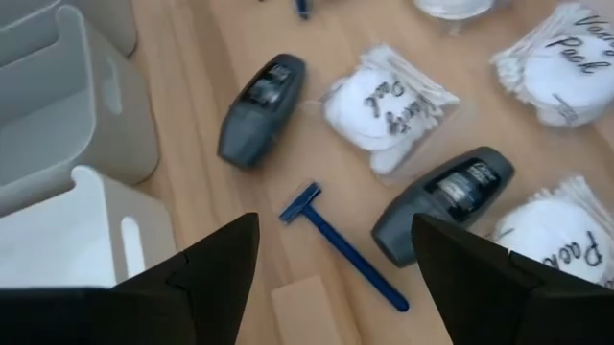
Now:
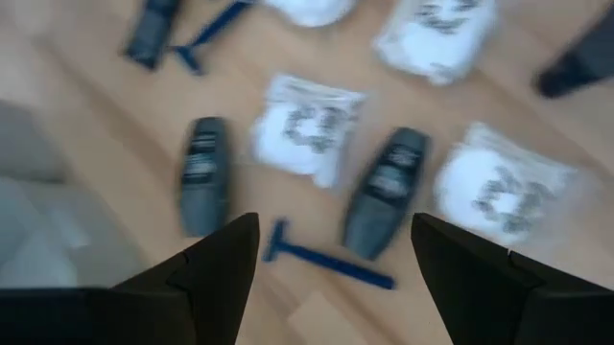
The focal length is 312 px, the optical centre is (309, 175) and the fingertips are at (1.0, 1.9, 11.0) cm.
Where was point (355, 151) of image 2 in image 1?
[426, 152]
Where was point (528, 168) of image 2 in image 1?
out of view
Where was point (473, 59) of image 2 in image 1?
[604, 109]
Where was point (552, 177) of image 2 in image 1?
out of view
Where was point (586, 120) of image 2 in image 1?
out of view
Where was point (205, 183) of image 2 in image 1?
[263, 109]
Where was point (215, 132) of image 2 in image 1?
[293, 70]
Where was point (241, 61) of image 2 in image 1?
[348, 23]
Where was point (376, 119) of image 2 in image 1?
[462, 130]
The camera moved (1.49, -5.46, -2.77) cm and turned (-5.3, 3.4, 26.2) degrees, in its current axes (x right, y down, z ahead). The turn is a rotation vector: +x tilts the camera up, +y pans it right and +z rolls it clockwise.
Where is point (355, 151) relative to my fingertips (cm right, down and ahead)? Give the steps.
Match in image 1: (426, 152)
Lens distortion: small
Corrected for the turn = (426, 152) rotated by (5.3, -3.4, -26.2) degrees = (379, 79)
Shift in y = 79 - 151 = -72 px
Pixels from centre = 79 - 175 = -96 px
Depth = (focal length * move down - pixels from centre * move ahead) / shift = (312 * (-5.46) - (-96) * (-2.77)) / (-72) = (-1703.52 - 265.92) / (-72) = -1969.44 / (-72) = 27.4 cm
Right of the camera = (x - centre x) * depth / focal length = (355 - 309) * 27.4 / 312 = 4.0 cm
Down from the camera = (y - centre y) * depth / focal length = (151 - 175) * 27.4 / 312 = -2.1 cm
Offset = (right, down, depth) - fingertips = (4.0, -2.1, 27.4) - (1.0, 1.9, 11.0) = (3.0, -4.0, 16.4) cm
Between the fingers? no
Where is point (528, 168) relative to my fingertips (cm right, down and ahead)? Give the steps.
Match in image 1: out of view, so can't triangulate
Depth: about 22.9 cm
Right of the camera: about 16.3 cm
Down from the camera: about -0.5 cm
Offset = (right, down, depth) - fingertips = (16.3, -0.5, 22.9) - (1.0, 1.9, 11.0) = (15.3, -2.4, 11.9) cm
Between the fingers? no
